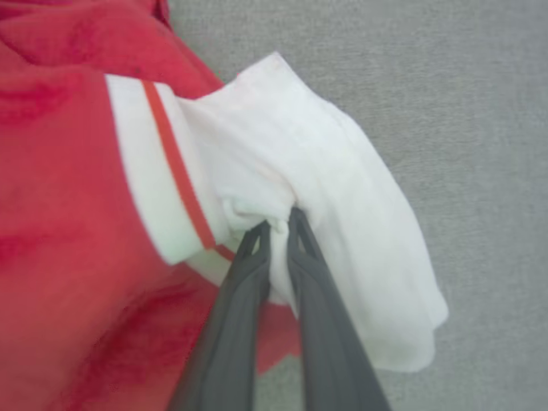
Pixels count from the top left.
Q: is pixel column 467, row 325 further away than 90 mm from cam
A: yes
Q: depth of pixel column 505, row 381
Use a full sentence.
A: The z-distance from the camera to pixel column 505, row 381 is 138 mm.
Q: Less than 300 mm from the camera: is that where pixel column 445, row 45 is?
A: yes
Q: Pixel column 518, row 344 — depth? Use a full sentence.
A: The distance from the camera to pixel column 518, row 344 comes out to 139 mm.
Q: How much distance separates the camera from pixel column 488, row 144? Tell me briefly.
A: The depth of pixel column 488, row 144 is 145 mm.
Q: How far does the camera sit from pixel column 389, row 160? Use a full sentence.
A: Seen from the camera, pixel column 389, row 160 lies at a depth of 141 mm.
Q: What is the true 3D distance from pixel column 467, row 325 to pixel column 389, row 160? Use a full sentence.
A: The real-world distance between pixel column 467, row 325 and pixel column 389, row 160 is approximately 95 mm.
